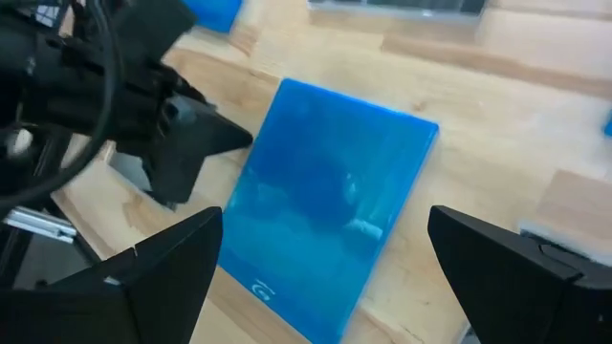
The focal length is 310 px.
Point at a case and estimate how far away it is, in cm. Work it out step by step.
Location: (334, 238)
Edge pixels: (268, 306), (362, 101)
Size in pixels = √((362 − 268)² + (306 − 101)²) = 226 px
Real size ≈ 17.3 cm
Depth = focal length × real size / size in pixels = 310 × 17.3 / 226 = 23.7 cm
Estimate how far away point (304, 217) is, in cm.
24.1
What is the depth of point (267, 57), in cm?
29.4
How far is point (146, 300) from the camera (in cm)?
6.2
